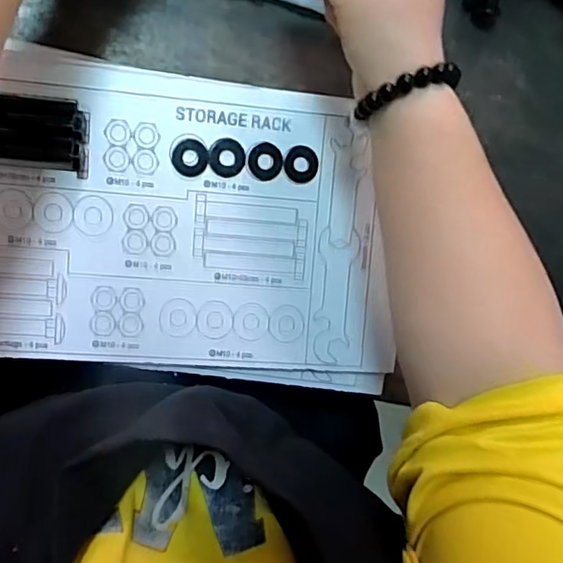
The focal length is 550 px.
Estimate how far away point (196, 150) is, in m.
0.36
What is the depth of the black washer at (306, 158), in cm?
37.6
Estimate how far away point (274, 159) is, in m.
0.37
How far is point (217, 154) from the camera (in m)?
0.37
